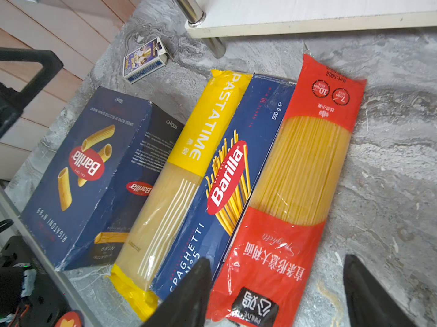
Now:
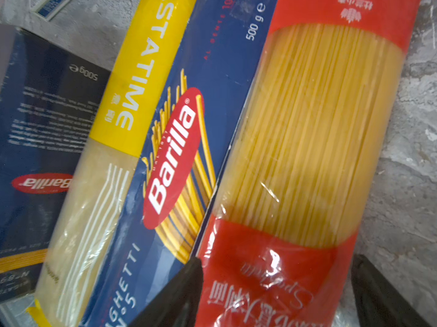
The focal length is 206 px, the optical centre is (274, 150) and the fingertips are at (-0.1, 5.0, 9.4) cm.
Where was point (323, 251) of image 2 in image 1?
[306, 227]
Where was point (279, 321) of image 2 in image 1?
[281, 262]
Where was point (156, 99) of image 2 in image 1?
[216, 144]
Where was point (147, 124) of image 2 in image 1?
[210, 158]
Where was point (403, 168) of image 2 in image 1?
[351, 191]
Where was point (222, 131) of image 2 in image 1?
[257, 164]
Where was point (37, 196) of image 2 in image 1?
[134, 195]
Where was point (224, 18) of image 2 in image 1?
[260, 107]
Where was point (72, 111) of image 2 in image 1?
[161, 146]
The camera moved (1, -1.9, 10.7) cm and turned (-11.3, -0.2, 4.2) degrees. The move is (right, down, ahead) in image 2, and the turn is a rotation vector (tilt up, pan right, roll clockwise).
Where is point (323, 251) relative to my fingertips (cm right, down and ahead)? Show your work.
Same point in image 1: (306, 227)
Lens distortion: small
Corrected for the turn = (306, 227) rotated by (11.3, 0.2, -4.2) degrees = (309, 181)
Disparity in y = 181 - 251 = -70 px
Pixels from centre = 181 - 150 = 31 px
Depth = (focal length * move down - pixels from centre * move ahead) / disparity = (206 * (-1.9) - 31 * 10.7) / (-70) = (-391.4 - 331.7) / (-70) = -723.1 / (-70) = 10.3 cm
Right of the camera: about 2.5 cm
Down from the camera: about 4.7 cm
From the fingertips = (right, down, depth) - fingertips = (2.5, 4.7, 10.3) - (-0.1, 5.0, 9.4) = (2.6, -0.3, 0.9) cm
Would closing now pinch that exact spot? maybe
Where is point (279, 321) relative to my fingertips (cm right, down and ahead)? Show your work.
Same point in image 1: (281, 262)
Lens distortion: small
Corrected for the turn = (281, 262) rotated by (11.3, 0.2, -4.2) degrees = (287, 213)
Disparity in y = 213 - 321 = -108 px
Pixels from centre = 213 - 150 = 63 px
Depth = (focal length * move down - pixels from centre * move ahead) / disparity = (206 * (-1.9) - 63 * 10.7) / (-108) = (-391.4 - 674.1) / (-108) = -1065.5 / (-108) = 9.9 cm
Right of the camera: about 0.2 cm
Down from the camera: about 7.8 cm
From the fingertips = (right, down, depth) - fingertips = (0.2, 7.8, 9.9) - (-0.1, 5.0, 9.4) = (0.3, 2.8, 0.5) cm
Would closing now pinch that exact spot? no
